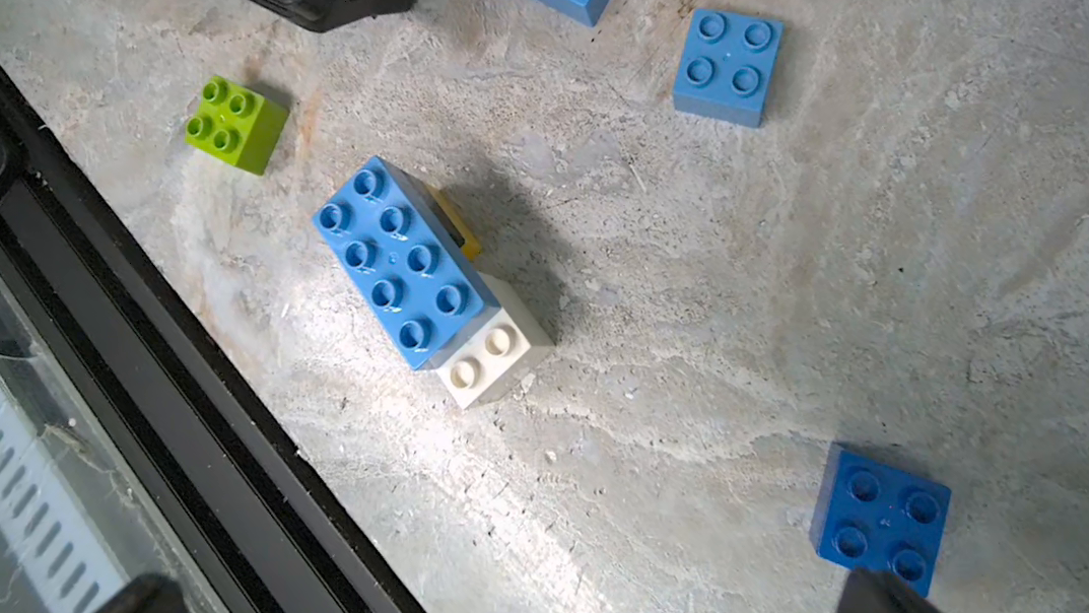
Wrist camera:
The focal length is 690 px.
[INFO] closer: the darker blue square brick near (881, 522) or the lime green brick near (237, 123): darker blue square brick
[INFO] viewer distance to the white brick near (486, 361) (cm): 23.0
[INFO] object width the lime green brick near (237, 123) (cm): 3.6
